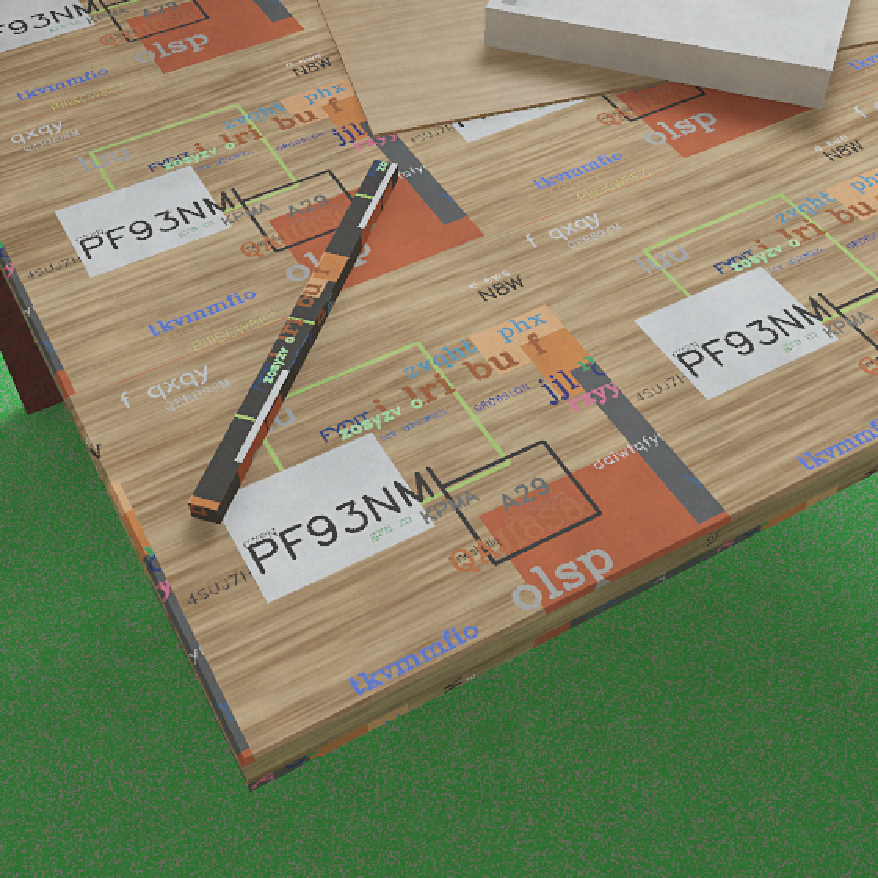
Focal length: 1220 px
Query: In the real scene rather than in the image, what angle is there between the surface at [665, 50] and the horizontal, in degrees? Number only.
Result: 90
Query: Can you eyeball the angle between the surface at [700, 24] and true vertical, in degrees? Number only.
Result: 90
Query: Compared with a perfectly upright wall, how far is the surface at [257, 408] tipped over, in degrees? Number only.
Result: 89
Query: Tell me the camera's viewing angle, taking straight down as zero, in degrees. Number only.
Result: 39
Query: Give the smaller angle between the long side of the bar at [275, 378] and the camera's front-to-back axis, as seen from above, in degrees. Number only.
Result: 18
